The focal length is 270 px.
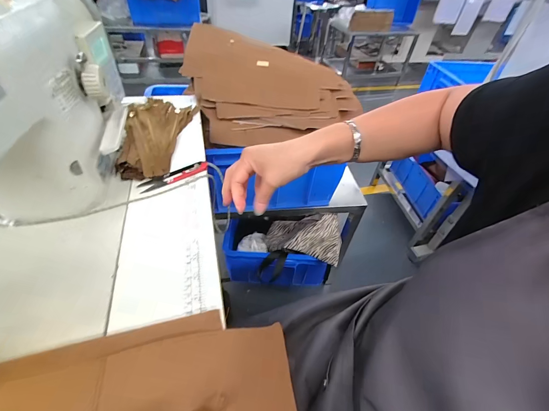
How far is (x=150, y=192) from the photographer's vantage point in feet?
1.301

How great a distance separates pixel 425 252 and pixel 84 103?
1.247 m

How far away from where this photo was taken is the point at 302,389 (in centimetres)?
35.8

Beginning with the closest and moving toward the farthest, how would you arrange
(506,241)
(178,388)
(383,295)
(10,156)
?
(506,241) → (178,388) → (10,156) → (383,295)

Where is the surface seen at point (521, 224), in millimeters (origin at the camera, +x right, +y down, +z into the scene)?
(178, 14, 197)

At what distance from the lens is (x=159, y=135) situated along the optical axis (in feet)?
1.548

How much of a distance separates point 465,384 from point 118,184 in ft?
1.480

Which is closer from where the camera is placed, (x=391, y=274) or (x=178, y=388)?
(x=178, y=388)

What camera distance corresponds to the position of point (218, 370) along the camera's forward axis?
9.81 inches

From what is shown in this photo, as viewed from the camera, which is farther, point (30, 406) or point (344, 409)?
point (344, 409)

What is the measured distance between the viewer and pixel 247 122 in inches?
24.72

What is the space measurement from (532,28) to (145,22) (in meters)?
1.893

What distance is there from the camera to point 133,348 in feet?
0.809

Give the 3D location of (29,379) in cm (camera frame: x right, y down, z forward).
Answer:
(-20.4, 14.5, 22.8)

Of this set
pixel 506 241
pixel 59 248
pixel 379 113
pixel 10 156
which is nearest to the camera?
pixel 506 241

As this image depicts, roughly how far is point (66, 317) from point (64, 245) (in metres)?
0.091

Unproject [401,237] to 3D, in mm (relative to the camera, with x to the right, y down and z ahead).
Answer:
(630, 160, 1361)

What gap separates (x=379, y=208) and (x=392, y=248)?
0.210 m

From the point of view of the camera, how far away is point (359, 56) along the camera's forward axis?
97.25 inches

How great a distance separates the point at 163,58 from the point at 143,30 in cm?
52.4

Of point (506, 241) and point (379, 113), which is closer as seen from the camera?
point (506, 241)

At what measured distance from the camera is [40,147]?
0.941ft

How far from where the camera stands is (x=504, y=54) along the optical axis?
71.3 cm
